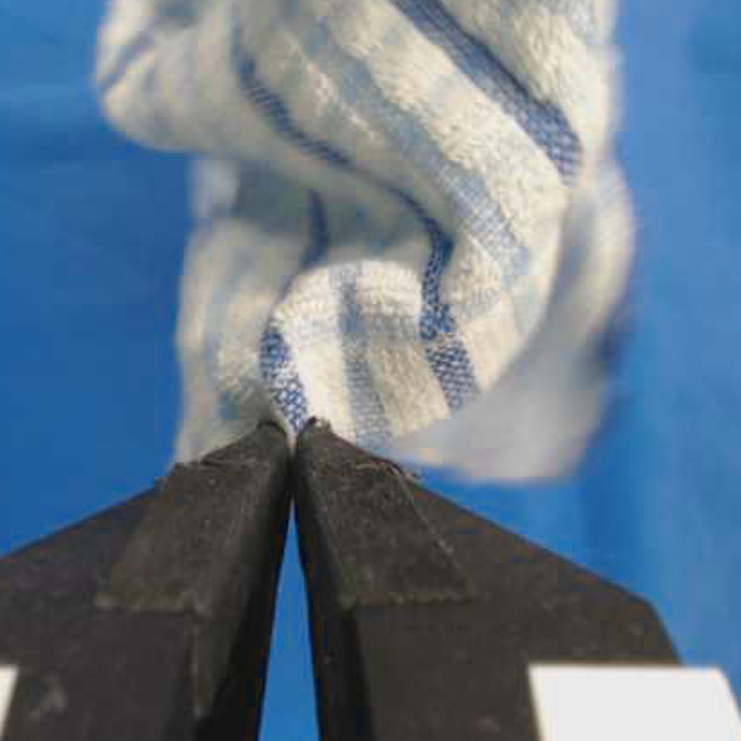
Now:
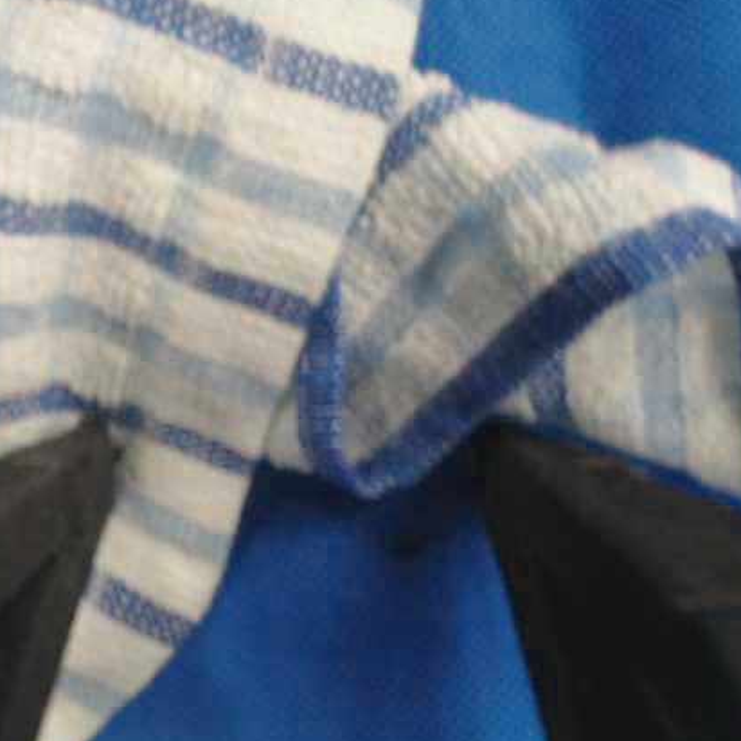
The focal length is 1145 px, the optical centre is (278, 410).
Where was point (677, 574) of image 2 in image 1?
on the gripper
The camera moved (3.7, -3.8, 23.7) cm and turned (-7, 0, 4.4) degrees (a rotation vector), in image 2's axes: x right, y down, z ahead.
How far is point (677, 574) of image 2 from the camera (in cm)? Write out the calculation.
In image 1: it moves with the camera, so can't triangulate
Depth ≈ 10.0 cm
